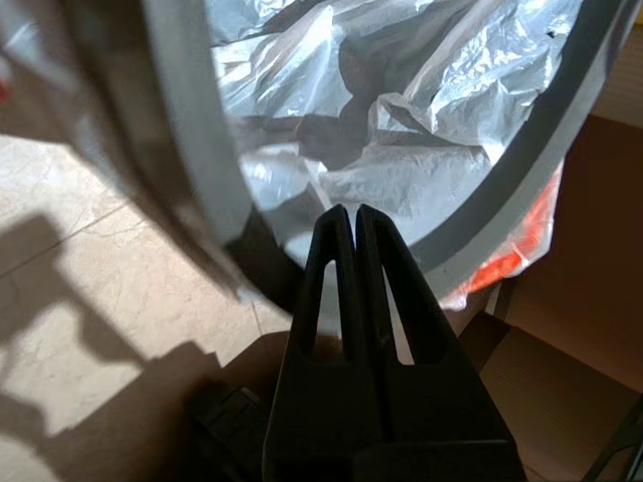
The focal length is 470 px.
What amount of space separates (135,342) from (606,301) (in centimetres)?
115.5

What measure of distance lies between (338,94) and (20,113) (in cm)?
23.1

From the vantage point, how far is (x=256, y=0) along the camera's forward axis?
188 mm

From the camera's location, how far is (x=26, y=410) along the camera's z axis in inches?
15.90

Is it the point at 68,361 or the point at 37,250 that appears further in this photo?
the point at 68,361

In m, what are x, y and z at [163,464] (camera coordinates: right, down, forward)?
(-0.200, 0.281, 0.585)

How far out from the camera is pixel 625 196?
3.398 feet

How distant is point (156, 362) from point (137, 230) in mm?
166

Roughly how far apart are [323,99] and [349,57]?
0.021 m

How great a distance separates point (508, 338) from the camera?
139.1 centimetres

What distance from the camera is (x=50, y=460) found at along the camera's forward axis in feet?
1.473

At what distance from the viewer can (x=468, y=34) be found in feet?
0.631

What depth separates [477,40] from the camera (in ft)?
0.640

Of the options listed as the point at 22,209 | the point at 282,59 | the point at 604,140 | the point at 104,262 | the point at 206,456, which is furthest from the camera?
the point at 604,140

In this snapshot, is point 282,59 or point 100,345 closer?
point 282,59

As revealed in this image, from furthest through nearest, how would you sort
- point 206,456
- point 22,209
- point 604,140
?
point 604,140 > point 206,456 > point 22,209

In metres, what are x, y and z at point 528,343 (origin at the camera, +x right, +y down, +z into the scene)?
(0.596, 0.296, 1.387)

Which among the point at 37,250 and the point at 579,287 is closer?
the point at 37,250

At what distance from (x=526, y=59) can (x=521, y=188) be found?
5.5cm

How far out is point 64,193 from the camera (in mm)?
345

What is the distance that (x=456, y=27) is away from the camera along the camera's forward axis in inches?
7.53

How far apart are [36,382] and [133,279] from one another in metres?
0.118

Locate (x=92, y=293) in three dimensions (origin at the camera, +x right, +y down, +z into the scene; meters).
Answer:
(-0.198, 0.045, 0.401)
